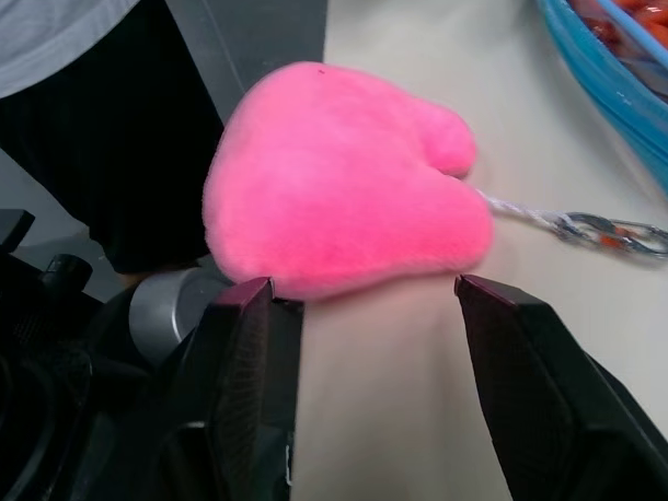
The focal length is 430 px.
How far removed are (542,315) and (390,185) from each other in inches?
2.19

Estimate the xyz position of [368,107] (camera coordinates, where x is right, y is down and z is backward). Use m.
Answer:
(0.011, -0.044, -0.133)

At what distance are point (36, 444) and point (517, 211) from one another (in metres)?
0.244

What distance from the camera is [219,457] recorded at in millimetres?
61

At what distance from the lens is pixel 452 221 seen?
0.119 m

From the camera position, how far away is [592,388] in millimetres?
62

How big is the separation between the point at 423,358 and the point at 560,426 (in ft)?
0.202

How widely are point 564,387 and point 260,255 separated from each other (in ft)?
0.244

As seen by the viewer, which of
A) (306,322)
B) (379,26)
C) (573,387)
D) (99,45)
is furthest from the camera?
(99,45)

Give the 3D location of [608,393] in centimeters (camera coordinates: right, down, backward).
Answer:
(3.9, 2.0, -6.1)

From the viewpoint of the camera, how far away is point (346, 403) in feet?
0.393

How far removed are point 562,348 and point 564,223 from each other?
0.280ft

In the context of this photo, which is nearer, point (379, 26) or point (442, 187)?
point (442, 187)

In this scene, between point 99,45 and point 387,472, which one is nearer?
point 387,472

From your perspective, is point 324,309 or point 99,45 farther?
point 99,45

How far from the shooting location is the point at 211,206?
0.123 m

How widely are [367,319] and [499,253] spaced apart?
0.156 ft

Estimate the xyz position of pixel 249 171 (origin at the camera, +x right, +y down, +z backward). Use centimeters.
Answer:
(-2.3, -2.2, -11.8)

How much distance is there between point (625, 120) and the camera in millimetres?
153

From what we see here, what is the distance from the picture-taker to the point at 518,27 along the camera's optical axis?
21.2 cm

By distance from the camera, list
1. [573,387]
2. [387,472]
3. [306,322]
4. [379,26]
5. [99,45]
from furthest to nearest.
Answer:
[99,45]
[379,26]
[306,322]
[387,472]
[573,387]

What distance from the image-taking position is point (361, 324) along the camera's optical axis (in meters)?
0.132

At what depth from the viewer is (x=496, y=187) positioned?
0.155 m
